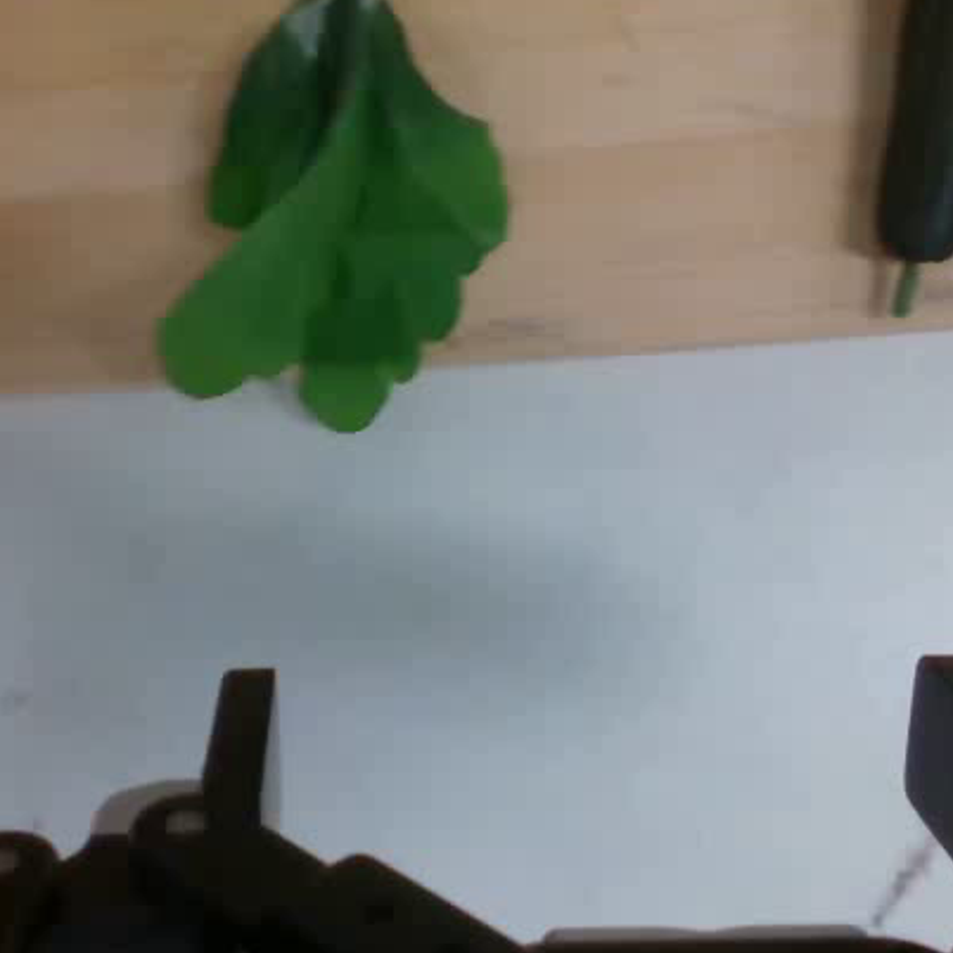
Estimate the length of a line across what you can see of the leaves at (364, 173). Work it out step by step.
True span ≈ 8.1 cm
Edge pixels: (298, 394), (406, 38)
Span in the image = √((406 - 298)² + (394 - 38)²) = 372 px
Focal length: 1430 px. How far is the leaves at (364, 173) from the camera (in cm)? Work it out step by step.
Depth = focal length · true span / span in the image = 1430 · 8.1 / 372 = 31.1 cm
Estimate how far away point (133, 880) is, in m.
0.134
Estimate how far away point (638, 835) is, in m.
0.325
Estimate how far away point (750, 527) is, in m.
0.320
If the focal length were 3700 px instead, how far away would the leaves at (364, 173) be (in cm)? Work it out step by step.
Depth = focal length · true span / span in the image = 3700 · 8.1 / 372 = 80.6 cm
